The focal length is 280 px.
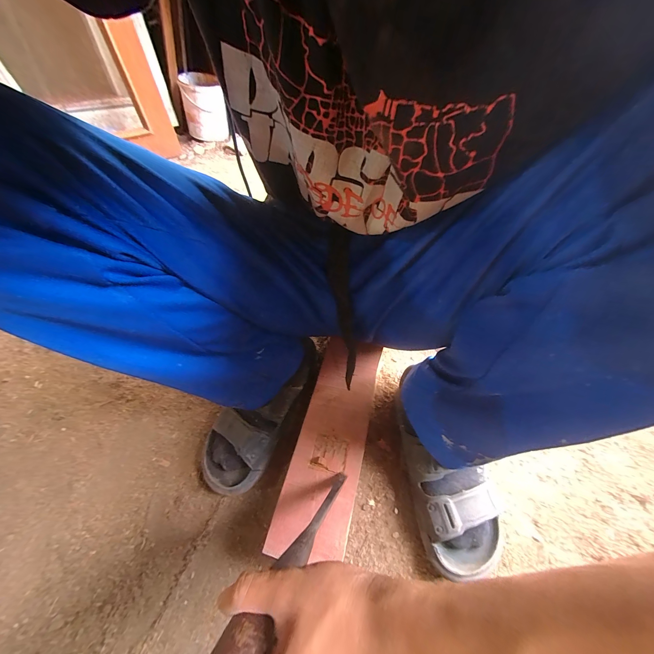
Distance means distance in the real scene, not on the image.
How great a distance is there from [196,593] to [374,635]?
0.323 meters

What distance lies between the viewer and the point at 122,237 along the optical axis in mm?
191

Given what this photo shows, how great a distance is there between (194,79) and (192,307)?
1472 millimetres

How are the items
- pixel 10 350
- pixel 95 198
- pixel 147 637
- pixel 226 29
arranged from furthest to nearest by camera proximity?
pixel 10 350 → pixel 147 637 → pixel 226 29 → pixel 95 198

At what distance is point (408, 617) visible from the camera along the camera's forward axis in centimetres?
15.2

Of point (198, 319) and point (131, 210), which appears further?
point (198, 319)

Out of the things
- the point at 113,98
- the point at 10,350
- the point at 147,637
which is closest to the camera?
the point at 147,637

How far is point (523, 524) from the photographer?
0.392 meters

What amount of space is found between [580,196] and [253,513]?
1.603ft

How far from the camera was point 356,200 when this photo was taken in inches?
9.16

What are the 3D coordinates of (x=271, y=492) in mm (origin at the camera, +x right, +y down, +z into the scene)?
(-84, 249, 429)

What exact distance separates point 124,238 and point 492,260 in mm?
247

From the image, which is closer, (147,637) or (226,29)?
(226,29)

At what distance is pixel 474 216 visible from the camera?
0.196 metres

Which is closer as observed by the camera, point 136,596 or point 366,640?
point 366,640

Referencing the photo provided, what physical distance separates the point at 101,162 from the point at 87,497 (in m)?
0.496

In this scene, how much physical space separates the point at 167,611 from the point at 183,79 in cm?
166.8

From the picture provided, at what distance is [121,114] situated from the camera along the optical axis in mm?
1193

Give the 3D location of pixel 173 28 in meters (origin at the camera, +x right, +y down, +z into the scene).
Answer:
(-0.616, -1.195, 1.143)

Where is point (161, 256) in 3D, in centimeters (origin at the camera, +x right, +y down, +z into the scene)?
(-12.6, -5.4, 21.7)

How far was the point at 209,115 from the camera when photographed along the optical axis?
1.233 metres

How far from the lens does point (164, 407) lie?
52.0 cm

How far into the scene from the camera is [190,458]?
1.524ft
